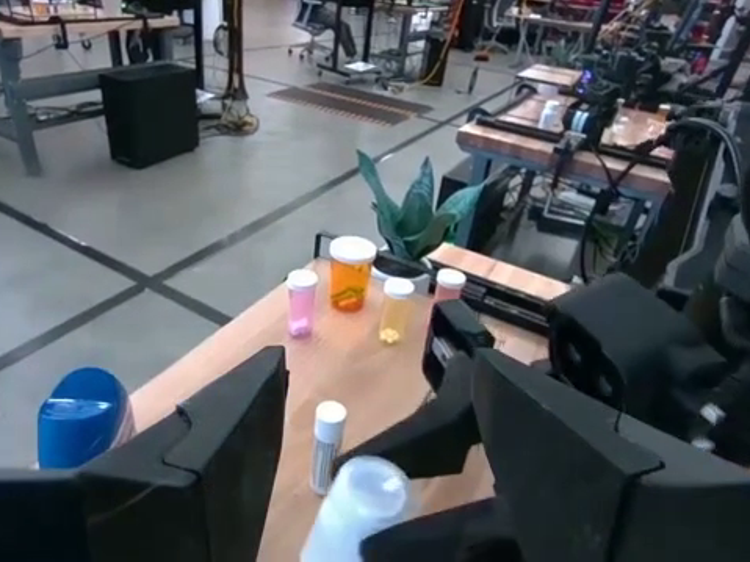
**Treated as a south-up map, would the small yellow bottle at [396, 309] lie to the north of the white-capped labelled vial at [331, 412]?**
no

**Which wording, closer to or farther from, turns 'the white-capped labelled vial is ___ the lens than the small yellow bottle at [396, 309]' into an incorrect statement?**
farther from

